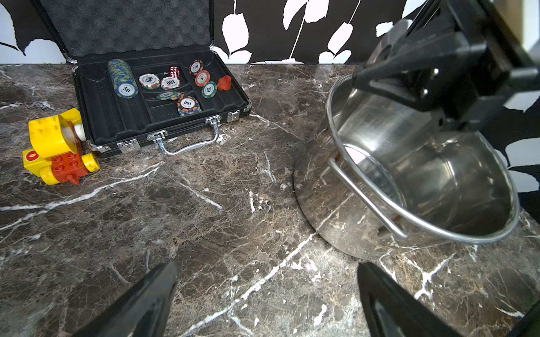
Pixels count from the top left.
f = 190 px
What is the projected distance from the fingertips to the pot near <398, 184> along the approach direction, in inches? 11.0 inches
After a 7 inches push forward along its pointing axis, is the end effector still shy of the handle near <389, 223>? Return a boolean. false
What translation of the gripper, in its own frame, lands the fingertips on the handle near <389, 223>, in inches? right: 4.8 inches, down: 1.8 inches, forward: 3.1 inches
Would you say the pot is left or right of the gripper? right
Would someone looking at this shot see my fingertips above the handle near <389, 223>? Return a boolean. false
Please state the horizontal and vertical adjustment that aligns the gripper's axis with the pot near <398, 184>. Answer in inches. right: 11.2 inches, down: 5.2 inches
